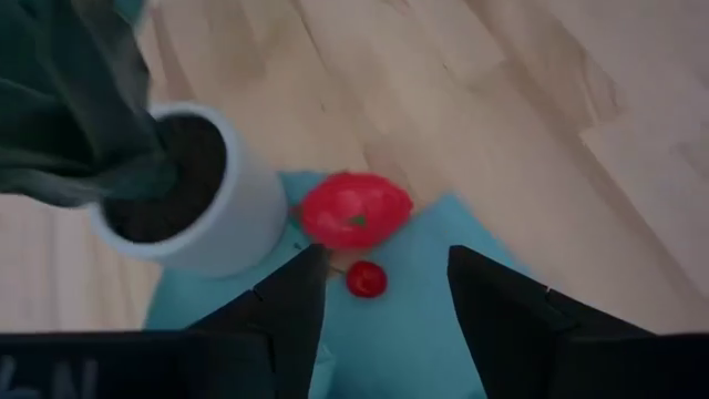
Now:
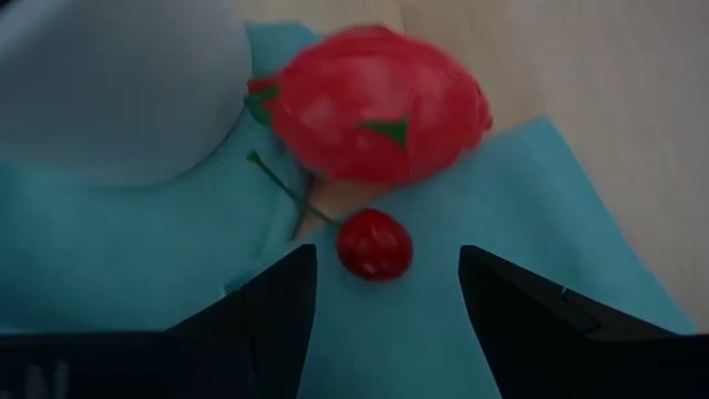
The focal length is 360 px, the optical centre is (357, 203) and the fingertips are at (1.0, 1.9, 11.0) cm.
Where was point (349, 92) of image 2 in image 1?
[338, 207]
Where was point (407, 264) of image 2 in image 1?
[385, 286]
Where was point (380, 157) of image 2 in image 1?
[358, 234]
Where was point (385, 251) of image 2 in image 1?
[371, 281]
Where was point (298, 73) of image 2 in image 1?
[313, 203]
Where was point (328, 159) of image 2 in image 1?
[333, 240]
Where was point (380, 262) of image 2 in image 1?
[370, 287]
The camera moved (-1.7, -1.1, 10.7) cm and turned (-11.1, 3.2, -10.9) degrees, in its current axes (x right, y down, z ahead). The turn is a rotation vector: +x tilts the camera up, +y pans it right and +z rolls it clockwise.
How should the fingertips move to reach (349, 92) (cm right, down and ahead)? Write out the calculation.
Same point in image 1: (338, 207)
Lens distortion: small
With the camera's turn undone = (338, 207) rotated by (11.1, -3.2, 10.9) degrees = (324, 131)
Parallax in y = 131 - 92 = 39 px
Pixels from centre = 131 - 203 = -72 px
Depth = (focal length × move down - pixels from centre × move ahead) / parallax = (360 × (-1.1) - (-72) × 10.7) / 39 = (-396 - (-770.4)) / 39 = 374.4 / 39 = 9.6 cm
Right of the camera = (x - centre x) × depth / focal length = (349 - 357) × 9.6 / 360 = -0.2 cm
Down from the camera = (y - centre y) × depth / focal length = (92 - 203) × 9.6 / 360 = -3.0 cm
Offset = (right, down, depth) - fingertips = (-0.2, -3.0, 9.6) - (1.0, 1.9, 11.0) = (-1.2, -4.9, -1.4) cm
If I closed now, would that point be between the fingertips? no
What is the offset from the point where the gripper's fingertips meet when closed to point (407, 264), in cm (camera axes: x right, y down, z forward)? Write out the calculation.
Same point in image 1: (385, 286)
Lens distortion: small
With the camera's turn undone = (385, 286) rotated by (11.1, -3.2, 10.9) degrees = (355, 217)
Parallax in x = 355 - 407 = -52 px
Pixels from centre = 355 - 357 = -2 px
Depth = (focal length × move right - pixels from centre × move ahead) / parallax = (360 × (-1.7) - (-2) × 10.7) / (-52) = (-612 - (-21.4)) / (-52) = -590.6 / (-52) = 11.4 cm
Right of the camera = (x - centre x) × depth / focal length = (407 - 357) × 11.4 / 360 = 1.6 cm
Down from the camera = (y - centre y) × depth / focal length = (264 - 203) × 11.4 / 360 = 1.9 cm
Offset = (right, down, depth) - fingertips = (1.6, 1.9, 11.4) - (1.0, 1.9, 11.0) = (0.6, 0.0, 0.4) cm
If I closed now, would that point be between the fingertips? yes
